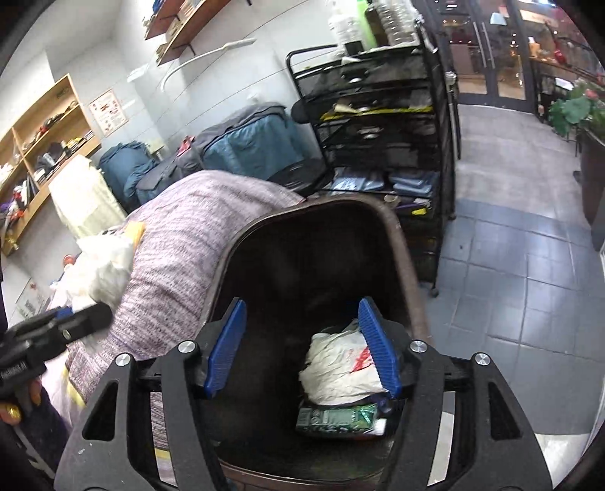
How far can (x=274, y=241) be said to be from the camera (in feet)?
1.039

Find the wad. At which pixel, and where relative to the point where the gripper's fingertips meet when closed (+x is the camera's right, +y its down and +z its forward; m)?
(104, 268), offset (-0.139, -0.020, -0.012)

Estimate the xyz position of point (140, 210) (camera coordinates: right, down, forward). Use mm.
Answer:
(-416, -86, 486)

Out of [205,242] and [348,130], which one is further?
[348,130]

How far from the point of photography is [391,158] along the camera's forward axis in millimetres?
537

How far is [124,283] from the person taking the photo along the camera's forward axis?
0.119 m

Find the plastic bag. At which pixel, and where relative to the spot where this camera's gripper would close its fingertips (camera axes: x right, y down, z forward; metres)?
(340,370), offset (0.053, 0.148, 0.172)

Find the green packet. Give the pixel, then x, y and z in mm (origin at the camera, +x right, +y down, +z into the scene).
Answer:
(337, 417), at (48, 252, 267)

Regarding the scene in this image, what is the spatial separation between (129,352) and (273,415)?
21.8 centimetres

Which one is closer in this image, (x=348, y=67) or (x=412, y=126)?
(x=348, y=67)

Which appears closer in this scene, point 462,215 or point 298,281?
point 298,281

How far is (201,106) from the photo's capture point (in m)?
1.534

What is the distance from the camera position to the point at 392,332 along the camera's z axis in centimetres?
8.6

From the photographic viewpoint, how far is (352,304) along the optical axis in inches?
15.93

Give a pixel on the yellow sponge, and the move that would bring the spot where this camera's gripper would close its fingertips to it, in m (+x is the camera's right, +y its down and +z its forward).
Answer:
(134, 230), offset (-0.295, -0.060, 0.199)

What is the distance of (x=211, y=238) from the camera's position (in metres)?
0.278

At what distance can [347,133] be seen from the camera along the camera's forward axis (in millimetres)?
557

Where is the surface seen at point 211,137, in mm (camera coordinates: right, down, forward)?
(-387, -451, 851)

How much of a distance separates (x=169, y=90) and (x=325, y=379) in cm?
247.6

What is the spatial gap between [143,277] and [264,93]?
1308 millimetres

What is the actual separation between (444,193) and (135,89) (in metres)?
3.454
